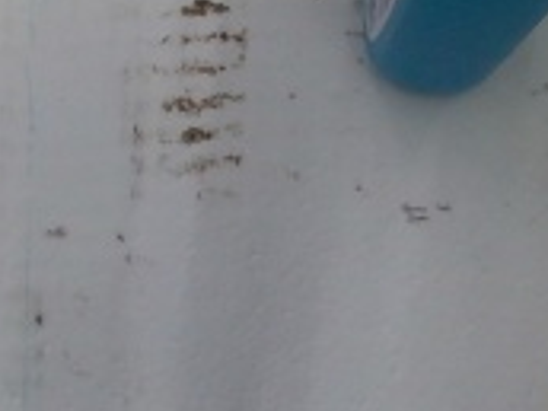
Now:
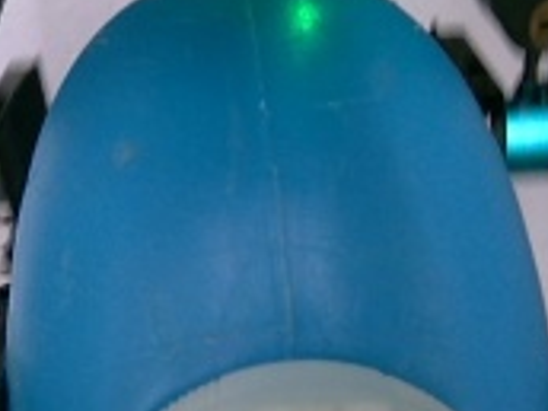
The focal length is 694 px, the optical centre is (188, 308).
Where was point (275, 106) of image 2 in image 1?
out of view
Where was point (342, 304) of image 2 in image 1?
out of view
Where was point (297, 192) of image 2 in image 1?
out of view
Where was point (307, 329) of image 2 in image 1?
out of view
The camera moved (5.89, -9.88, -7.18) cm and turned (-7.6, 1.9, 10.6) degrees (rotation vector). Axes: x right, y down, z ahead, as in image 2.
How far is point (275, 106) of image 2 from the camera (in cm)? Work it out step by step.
In image 1: out of view, so can't triangulate
Estimated depth ~ 8.9 cm
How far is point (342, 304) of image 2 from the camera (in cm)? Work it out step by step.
In image 1: out of view, so can't triangulate
Estimated depth ~ 8.2 cm
